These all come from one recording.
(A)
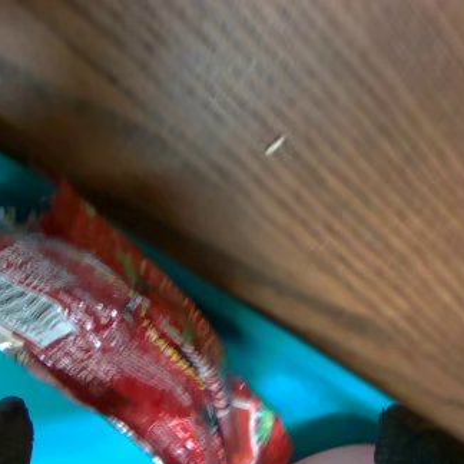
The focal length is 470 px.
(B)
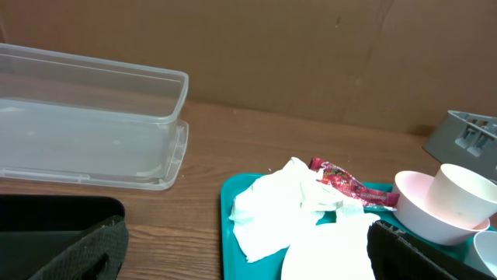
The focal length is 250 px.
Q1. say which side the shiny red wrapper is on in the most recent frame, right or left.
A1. right

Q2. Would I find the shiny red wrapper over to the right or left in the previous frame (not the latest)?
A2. left

